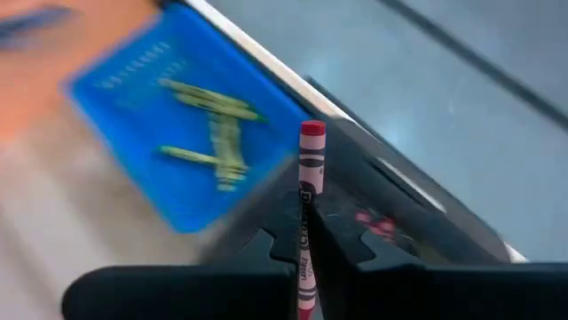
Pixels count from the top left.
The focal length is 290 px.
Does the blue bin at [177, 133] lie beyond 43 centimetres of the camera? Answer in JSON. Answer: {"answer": false}
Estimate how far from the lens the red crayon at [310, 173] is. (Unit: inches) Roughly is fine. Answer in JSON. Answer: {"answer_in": 4}
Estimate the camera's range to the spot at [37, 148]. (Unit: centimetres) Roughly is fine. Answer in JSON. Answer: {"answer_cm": 26}
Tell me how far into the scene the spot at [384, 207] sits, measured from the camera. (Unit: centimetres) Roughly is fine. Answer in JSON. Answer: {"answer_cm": 22}
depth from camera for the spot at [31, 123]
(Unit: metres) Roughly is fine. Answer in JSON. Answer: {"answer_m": 0.26}
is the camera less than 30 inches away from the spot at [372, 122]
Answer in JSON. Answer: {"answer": false}
